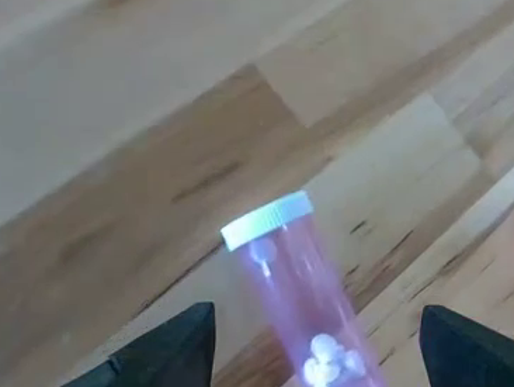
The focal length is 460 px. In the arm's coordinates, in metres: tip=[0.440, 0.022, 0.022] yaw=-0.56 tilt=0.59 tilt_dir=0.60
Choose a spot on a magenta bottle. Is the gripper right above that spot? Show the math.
Magenta bottle: pixel (271, 237)
Spot straight below the gripper: (290, 328)
Error right in the picture ≈ -0.010 m
Error up in the picture ≈ 0.024 m
Picture right, in the arm's axes = (cos(yaw), sin(yaw)) = (cos(-0.56), sin(-0.56)) = (0.847, -0.531)
Picture up, in the arm's axes = (-sin(yaw), cos(yaw)) = (0.531, 0.847)
Move = error right * picture right + error up * picture up = -0.010 * (0.847, -0.531) + 0.024 * (0.531, 0.847) = (0.004, 0.026) m
Goal = tip + move = (0.440, 0.022) + (0.004, 0.026) = (0.444, 0.048) m
Distance to move = sqrt(0.004^2 + 0.026^2) = 0.026 m
Lined up (within 0.02 m)? 0.026 >= 0.02, so no
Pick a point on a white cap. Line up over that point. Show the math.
White cap: pixel (290, 207)
Spot straight below the gripper: (290, 328)
Error right in the picture ≈ -0.006 m
Error up in the picture ≈ 0.032 m
Picture right, in the arm's axes = (cos(yaw), sin(yaw)) = (cos(-0.56), sin(-0.56)) = (0.847, -0.531)
Picture up, in the arm's axes = (-sin(yaw), cos(yaw)) = (0.531, 0.847)
Move = error right * picture right + error up * picture up = -0.006 * (0.847, -0.531) + 0.032 * (0.531, 0.847) = (0.012, 0.030) m
Goal = tip + move = (0.440, 0.022) + (0.012, 0.030) = (0.452, 0.052) m
Distance to move = sqrt(0.012^2 + 0.030^2) = 0.032 m
Lined up already (within 0.02 m)? 0.032 >= 0.02, so no
